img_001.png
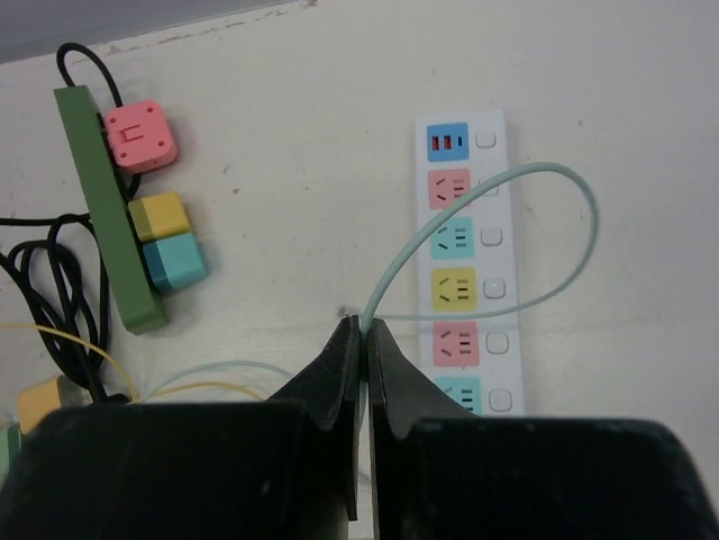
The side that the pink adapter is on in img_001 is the left.
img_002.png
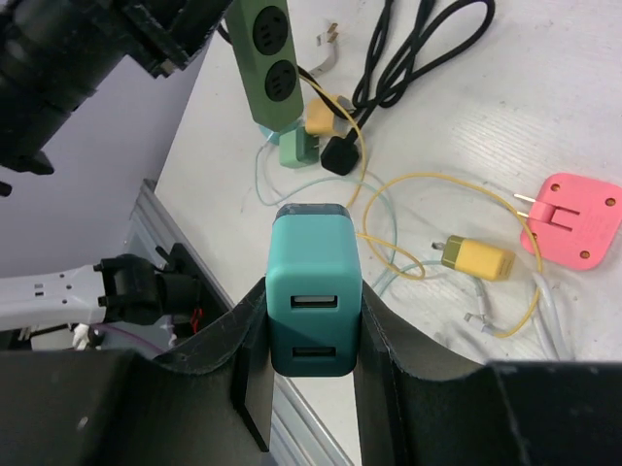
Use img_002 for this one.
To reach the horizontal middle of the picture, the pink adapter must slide left.
